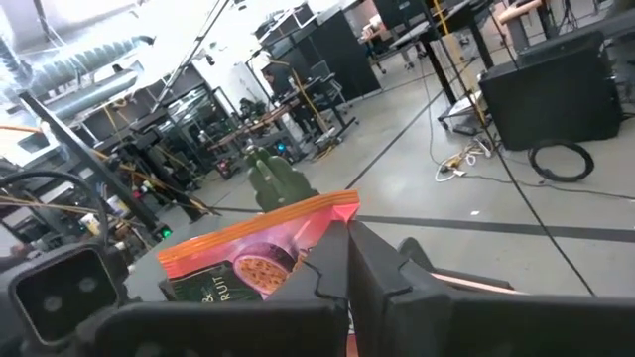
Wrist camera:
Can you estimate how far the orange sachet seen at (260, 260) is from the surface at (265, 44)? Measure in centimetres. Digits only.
563.3
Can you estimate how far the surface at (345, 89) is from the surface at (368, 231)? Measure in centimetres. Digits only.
531.9
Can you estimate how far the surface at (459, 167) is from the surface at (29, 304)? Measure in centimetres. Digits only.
254.0
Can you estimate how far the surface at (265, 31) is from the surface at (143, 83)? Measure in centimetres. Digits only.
210.4
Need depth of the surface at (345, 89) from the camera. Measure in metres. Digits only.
5.182
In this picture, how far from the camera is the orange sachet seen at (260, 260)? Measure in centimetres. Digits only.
11.9
